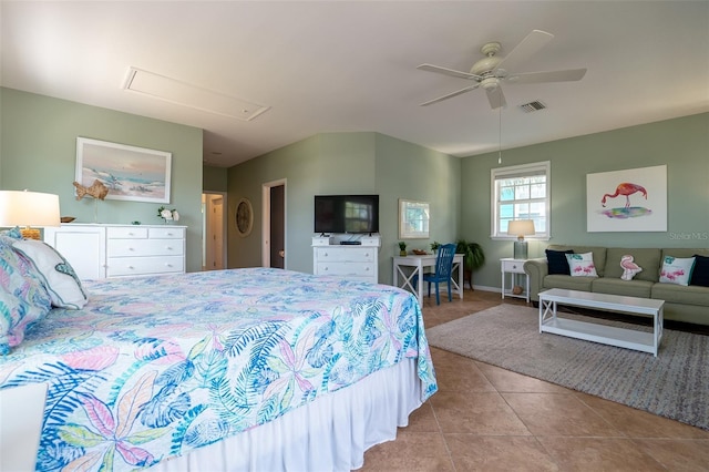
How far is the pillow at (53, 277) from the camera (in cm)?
130.3
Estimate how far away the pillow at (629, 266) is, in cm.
405.1
